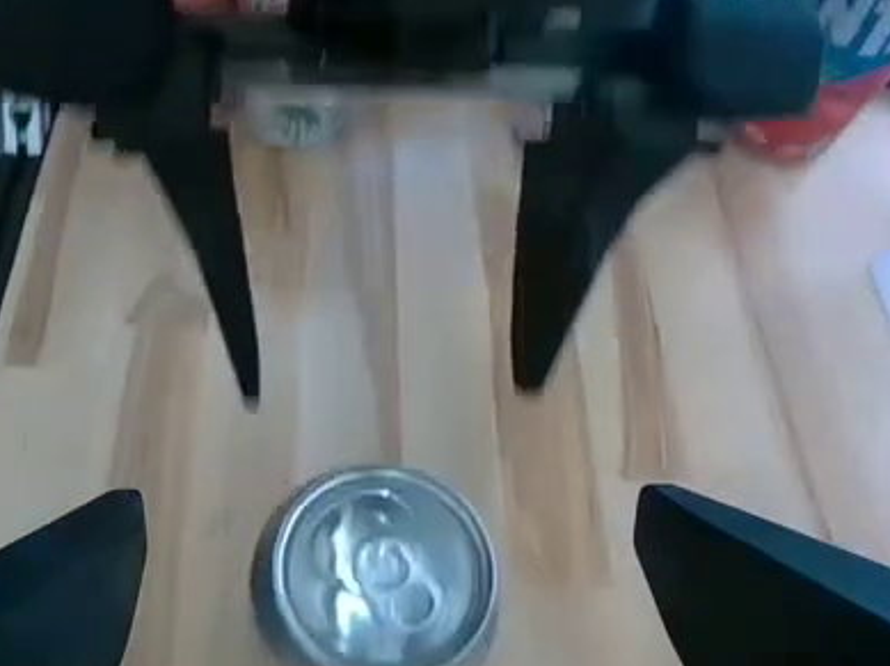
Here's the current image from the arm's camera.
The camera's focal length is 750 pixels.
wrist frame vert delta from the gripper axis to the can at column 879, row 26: up by 10.1 cm
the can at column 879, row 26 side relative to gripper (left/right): right
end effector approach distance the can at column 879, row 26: 30.0 cm
